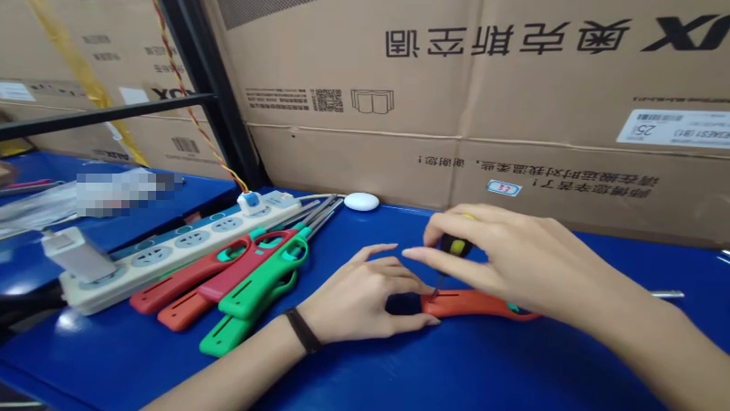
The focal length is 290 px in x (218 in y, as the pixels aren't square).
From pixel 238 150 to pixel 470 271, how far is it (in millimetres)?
475

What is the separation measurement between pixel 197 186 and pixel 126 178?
17.5 cm

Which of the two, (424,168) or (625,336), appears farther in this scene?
(424,168)

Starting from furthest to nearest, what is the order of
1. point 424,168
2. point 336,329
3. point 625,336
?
point 424,168
point 336,329
point 625,336

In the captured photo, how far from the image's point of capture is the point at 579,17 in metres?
0.234

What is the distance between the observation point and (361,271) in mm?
281

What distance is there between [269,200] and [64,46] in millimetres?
532

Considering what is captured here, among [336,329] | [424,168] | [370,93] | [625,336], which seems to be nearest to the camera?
[625,336]

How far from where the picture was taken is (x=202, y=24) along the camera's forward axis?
376 mm

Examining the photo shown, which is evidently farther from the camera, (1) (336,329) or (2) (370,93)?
(2) (370,93)

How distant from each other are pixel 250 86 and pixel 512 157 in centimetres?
40.6

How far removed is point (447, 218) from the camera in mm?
199

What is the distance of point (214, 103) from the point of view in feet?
1.479

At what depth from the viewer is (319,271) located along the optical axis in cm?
39.9

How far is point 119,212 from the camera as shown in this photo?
21.64 inches

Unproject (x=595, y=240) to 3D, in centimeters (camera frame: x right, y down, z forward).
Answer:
(33.2, 6.6, 41.2)

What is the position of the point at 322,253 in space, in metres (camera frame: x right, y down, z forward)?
(-0.058, 0.087, 0.429)

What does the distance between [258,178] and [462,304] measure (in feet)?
1.505

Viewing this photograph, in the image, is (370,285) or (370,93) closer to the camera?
(370,285)

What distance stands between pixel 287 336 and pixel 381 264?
0.108 metres

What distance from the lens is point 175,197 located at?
1.915 ft

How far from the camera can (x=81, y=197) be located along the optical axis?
581 millimetres

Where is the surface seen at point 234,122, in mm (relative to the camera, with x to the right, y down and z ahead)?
(-218, -186, 486)
